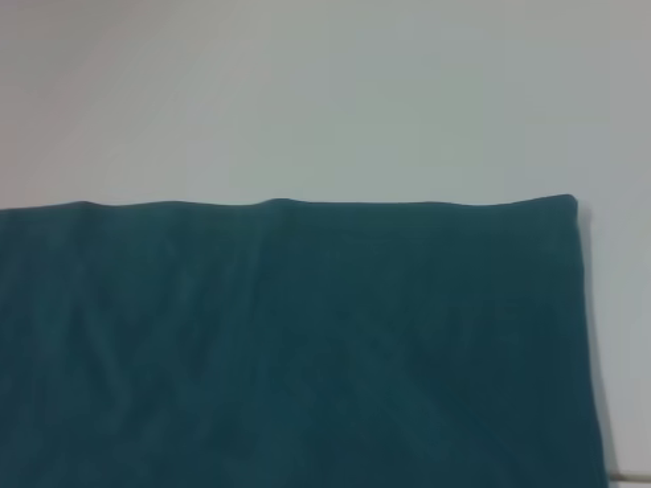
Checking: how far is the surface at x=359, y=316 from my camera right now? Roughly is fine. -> 38 cm.
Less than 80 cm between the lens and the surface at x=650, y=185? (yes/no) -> Yes.
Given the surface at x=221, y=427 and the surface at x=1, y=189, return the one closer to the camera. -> The surface at x=221, y=427.
